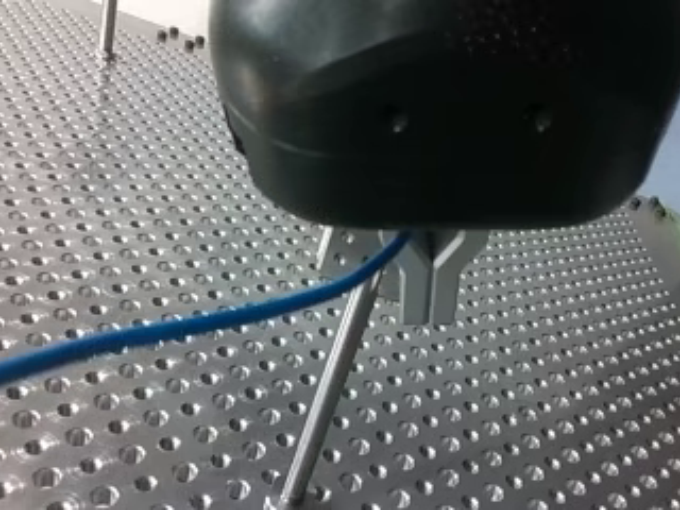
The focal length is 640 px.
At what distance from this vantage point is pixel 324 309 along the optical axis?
351 millimetres

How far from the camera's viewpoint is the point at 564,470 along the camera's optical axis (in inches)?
11.49

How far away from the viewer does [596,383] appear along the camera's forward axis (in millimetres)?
362

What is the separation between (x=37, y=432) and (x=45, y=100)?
317 mm

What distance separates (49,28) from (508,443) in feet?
1.82

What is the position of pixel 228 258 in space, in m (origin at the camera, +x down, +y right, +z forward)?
(0.002, -0.063, 0.370)

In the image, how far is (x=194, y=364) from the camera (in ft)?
0.96

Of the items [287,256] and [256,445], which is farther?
[287,256]

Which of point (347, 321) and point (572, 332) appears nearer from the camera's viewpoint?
point (347, 321)

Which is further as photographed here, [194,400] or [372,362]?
[372,362]

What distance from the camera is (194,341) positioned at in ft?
0.99

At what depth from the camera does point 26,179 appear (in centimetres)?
38.7

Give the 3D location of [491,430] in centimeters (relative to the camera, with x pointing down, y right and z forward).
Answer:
(8.5, 7.4, 30.7)

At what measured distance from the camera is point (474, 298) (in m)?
0.41

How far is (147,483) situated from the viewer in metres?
0.23

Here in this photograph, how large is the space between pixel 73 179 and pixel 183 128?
0.427ft

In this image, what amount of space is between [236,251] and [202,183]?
83mm
